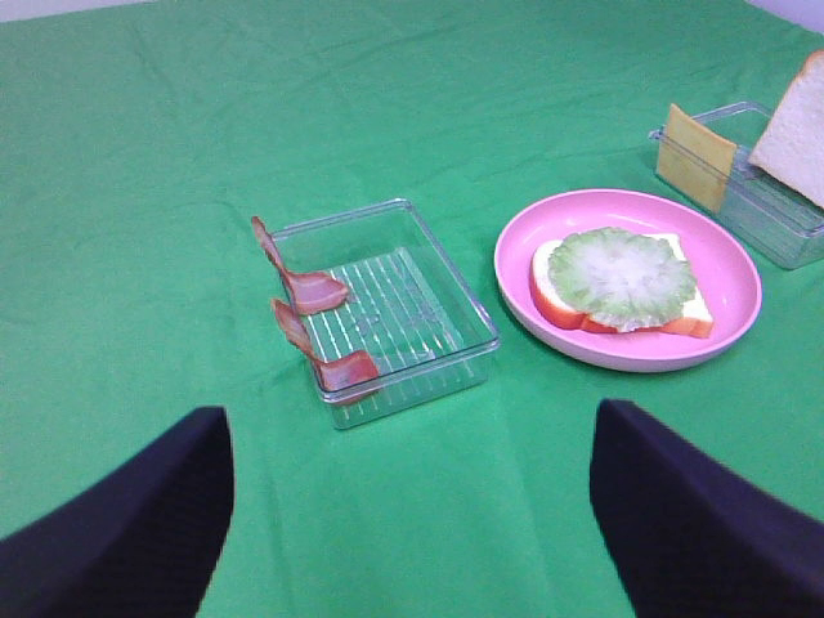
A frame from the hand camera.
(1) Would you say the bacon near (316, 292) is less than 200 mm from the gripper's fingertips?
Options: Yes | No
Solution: No
